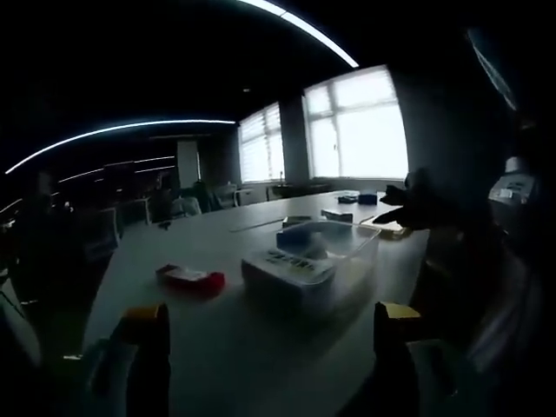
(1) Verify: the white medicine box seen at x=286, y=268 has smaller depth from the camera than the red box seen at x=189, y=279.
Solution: Yes
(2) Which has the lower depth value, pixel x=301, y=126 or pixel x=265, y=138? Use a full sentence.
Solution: Comparing pixel x=301, y=126 and pixel x=265, y=138, the smaller distance from the camera belongs to pixel x=301, y=126.
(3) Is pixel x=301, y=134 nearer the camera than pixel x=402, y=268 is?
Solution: No
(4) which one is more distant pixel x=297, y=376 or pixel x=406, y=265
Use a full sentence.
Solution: Of pixel x=297, y=376 and pixel x=406, y=265, the one farther from the camera is pixel x=406, y=265.
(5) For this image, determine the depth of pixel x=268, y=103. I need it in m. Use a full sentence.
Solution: The distance between the lens and pixel x=268, y=103 is 3.73 meters.
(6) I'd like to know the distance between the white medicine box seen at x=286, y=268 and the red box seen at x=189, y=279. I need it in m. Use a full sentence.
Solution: Between the white medicine box seen at x=286, y=268 and the red box seen at x=189, y=279, the distance is 0.17 meters.
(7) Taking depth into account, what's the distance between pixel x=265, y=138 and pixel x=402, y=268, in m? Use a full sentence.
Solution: The direct distance between pixel x=265, y=138 and pixel x=402, y=268 works out to 4.39 meters.
